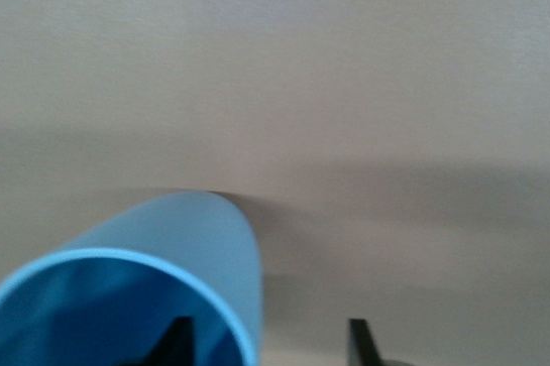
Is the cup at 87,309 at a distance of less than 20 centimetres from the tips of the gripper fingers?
Yes
